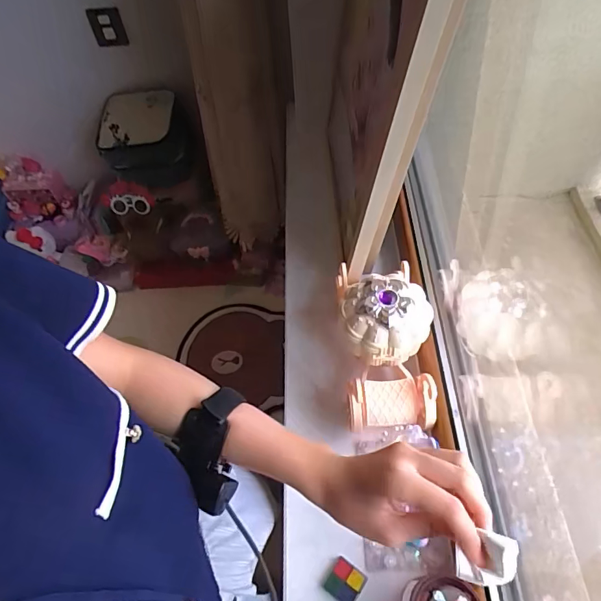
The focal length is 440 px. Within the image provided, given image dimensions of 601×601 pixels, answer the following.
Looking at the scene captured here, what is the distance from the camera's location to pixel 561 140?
1.430 m

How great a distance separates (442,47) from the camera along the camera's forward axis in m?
0.438

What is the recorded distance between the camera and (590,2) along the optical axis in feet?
3.444

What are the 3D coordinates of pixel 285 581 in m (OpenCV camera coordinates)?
(-0.017, 0.328, 0.515)

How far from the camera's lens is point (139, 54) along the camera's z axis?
117.6 centimetres

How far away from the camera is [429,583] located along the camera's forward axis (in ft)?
1.416

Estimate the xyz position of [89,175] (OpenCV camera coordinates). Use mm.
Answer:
(-688, -408, 1441)

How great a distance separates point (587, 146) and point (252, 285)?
1189 mm

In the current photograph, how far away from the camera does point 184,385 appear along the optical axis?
1.183ft

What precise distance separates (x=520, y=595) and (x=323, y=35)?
0.928m

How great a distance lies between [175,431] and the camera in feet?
1.163

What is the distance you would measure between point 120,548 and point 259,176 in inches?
45.13

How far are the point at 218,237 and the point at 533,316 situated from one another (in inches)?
42.27

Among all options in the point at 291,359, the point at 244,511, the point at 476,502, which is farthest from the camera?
the point at 291,359

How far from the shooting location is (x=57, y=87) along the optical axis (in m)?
1.297

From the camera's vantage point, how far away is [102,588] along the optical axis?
22.4 cm

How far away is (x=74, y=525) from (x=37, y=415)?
0.057 metres

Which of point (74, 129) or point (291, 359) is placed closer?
point (291, 359)

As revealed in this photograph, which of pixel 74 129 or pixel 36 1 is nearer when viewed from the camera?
pixel 36 1

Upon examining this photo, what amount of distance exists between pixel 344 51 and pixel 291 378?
2.060ft

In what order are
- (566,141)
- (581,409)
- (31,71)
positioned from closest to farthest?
(581,409)
(31,71)
(566,141)

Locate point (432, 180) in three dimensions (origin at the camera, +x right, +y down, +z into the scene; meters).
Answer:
(0.240, -0.217, 0.801)
